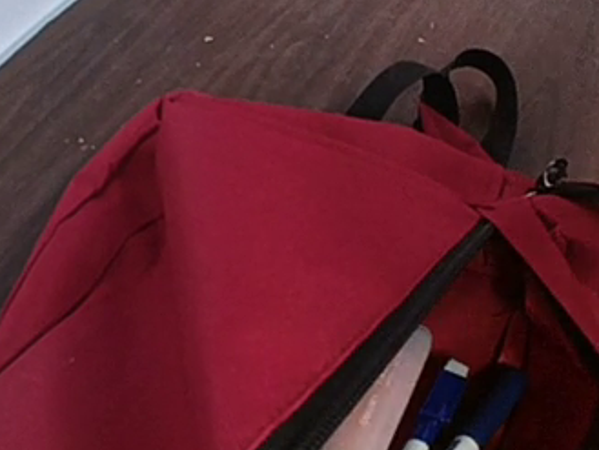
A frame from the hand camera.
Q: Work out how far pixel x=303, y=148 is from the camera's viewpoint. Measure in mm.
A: About 241 millimetres.
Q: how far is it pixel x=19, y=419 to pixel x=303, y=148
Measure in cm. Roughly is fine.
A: Just about 15 centimetres.
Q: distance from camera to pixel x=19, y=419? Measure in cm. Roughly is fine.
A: The depth is 20 centimetres.
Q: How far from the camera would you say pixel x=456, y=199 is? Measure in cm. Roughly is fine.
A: That's 23 centimetres.
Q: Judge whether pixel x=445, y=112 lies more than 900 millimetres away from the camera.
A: No
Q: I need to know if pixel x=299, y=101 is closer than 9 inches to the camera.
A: No
